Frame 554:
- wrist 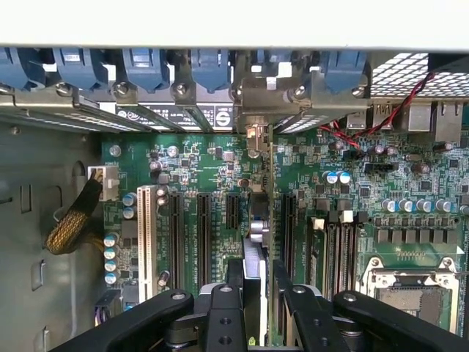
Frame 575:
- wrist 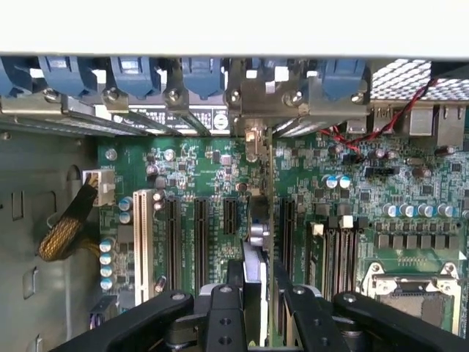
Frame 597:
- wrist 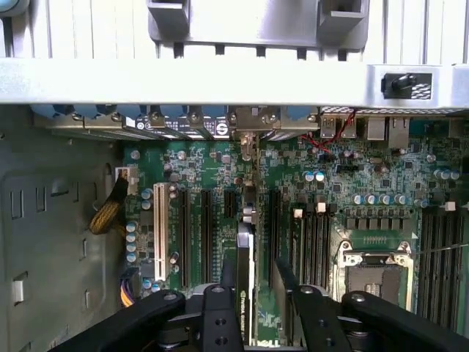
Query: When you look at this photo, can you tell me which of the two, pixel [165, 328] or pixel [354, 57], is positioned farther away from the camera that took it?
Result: pixel [354, 57]
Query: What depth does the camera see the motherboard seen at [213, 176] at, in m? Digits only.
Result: 0.262
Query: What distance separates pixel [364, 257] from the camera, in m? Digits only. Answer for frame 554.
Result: 0.216
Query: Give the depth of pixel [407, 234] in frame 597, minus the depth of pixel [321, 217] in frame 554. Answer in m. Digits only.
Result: 0.058
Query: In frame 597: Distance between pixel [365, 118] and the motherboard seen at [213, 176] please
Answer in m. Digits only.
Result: 0.137
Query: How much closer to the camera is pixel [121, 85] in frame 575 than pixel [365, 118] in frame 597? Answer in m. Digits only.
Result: 0.151
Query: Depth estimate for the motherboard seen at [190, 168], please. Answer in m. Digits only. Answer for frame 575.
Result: 0.207
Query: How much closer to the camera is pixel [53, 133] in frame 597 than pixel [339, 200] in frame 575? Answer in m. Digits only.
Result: 0.046
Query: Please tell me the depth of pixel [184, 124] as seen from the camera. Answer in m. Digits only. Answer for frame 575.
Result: 0.150
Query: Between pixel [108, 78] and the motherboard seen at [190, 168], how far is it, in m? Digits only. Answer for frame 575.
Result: 0.118
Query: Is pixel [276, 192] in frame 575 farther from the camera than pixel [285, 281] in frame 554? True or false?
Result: true
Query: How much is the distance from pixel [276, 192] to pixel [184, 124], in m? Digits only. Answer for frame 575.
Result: 0.089
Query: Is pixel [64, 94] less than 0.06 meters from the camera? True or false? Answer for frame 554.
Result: false
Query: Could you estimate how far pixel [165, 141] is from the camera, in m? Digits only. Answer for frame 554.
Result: 0.209
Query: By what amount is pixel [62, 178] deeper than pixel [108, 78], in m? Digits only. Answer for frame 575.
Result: 0.086
